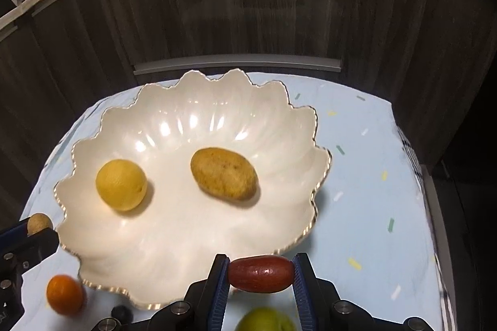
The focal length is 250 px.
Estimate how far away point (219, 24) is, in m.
0.48
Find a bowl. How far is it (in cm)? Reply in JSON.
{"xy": [289, 176], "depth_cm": 24.5}
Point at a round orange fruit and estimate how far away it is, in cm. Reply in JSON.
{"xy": [65, 294], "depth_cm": 17.7}
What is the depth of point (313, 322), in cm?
7.1
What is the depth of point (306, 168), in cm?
22.4
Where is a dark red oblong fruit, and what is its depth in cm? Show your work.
Pixel: (260, 274)
Edges: (261, 255), (261, 293)
Span in pixels = 293 - 255 = 38 px
Physical span ≈ 1.8 cm
Distance from the camera = focal length * physical span / span in pixels = 250 * 1.8 / 38 = 11.8 cm
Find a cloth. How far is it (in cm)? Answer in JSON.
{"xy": [370, 200], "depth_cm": 24.8}
